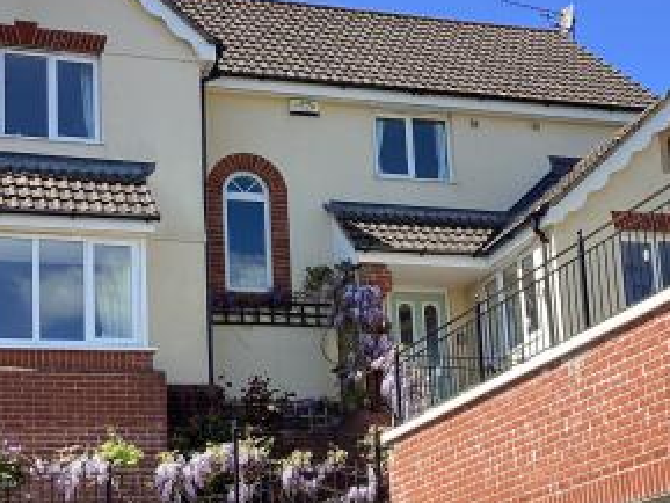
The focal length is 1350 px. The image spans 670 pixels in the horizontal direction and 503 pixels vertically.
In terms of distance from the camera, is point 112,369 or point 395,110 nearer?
point 112,369

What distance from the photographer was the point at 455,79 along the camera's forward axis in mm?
22658

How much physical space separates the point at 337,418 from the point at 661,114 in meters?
6.32

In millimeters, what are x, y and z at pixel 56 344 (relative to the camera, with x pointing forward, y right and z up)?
(16736, -3441, -1155)

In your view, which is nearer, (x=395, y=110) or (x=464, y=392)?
(x=464, y=392)

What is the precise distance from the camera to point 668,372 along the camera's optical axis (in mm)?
8905

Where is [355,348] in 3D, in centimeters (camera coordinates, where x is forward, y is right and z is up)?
(1875, 29, -136)

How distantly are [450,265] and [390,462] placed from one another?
6621 mm

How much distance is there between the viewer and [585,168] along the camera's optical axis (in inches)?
742

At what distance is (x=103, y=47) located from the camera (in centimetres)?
1919

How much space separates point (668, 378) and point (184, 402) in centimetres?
967

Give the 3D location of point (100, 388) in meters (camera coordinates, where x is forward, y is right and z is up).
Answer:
(16.47, -2.86, -1.68)

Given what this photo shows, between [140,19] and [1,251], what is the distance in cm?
436

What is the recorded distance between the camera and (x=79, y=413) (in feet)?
53.5

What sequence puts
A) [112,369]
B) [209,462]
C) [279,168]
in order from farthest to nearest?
[279,168] → [112,369] → [209,462]

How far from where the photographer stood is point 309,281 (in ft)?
64.8

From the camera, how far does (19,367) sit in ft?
53.9

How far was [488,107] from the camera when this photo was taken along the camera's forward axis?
2212 cm

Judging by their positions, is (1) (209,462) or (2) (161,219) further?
(2) (161,219)

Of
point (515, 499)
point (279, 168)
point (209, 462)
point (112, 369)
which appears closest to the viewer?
point (515, 499)

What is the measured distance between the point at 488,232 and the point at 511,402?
987cm

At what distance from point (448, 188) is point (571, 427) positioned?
38.7 ft

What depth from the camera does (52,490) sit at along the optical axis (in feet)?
45.5
